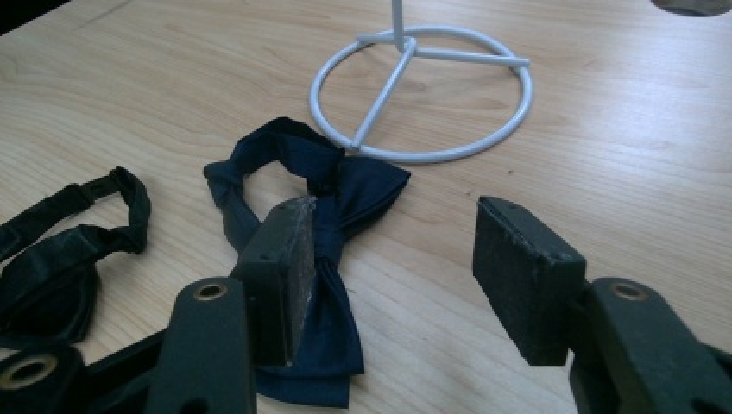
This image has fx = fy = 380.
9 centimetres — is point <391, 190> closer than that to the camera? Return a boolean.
False

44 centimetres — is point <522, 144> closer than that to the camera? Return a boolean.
True

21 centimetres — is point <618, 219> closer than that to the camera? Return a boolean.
True

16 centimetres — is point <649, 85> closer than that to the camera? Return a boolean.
False

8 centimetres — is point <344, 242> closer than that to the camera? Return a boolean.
False

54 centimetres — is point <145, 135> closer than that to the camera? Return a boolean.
True

